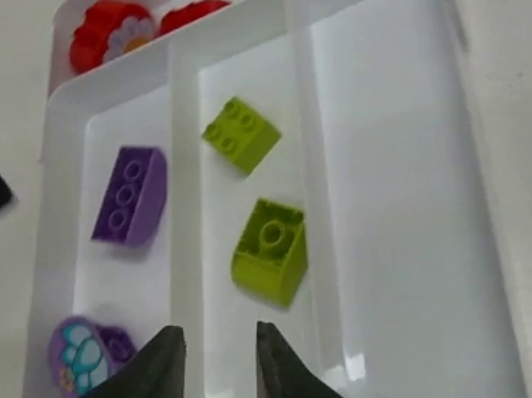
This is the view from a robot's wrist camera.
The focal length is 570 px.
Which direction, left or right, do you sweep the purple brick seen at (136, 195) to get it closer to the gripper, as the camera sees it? right
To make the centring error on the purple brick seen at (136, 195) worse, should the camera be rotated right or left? right
